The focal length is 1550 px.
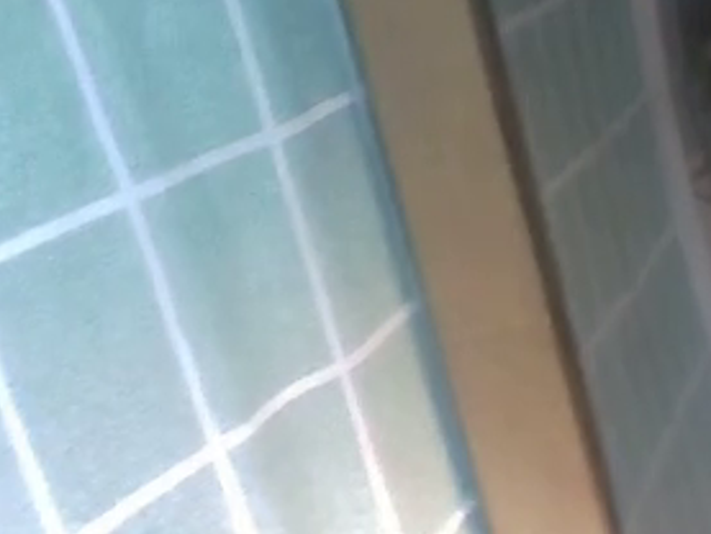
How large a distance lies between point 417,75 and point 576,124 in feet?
0.12

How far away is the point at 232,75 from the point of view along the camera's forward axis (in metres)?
0.31

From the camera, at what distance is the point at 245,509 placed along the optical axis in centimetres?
29.3

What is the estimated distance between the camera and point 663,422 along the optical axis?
12.69 inches

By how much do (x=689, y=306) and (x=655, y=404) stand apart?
2.3cm

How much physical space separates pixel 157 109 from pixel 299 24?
0.163ft

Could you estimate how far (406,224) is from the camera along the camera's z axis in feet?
1.10

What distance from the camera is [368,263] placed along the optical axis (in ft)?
1.10

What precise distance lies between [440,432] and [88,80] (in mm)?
120

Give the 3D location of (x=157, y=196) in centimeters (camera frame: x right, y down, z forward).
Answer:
(-3.6, -1.3, 28.6)

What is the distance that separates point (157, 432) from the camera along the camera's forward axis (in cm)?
27.8

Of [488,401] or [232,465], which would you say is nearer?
[232,465]

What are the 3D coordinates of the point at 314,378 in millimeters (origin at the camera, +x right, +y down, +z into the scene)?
(-8, 23, 315)

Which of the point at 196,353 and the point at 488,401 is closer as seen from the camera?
the point at 196,353

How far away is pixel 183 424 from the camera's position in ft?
0.93

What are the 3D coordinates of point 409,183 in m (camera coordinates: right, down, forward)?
(0.011, -0.018, 0.330)

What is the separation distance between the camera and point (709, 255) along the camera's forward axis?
0.31 m

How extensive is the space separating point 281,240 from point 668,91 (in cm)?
8.3

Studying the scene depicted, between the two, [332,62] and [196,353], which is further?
[332,62]

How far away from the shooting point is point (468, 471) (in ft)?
1.17

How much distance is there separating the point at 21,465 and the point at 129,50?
7.9 centimetres
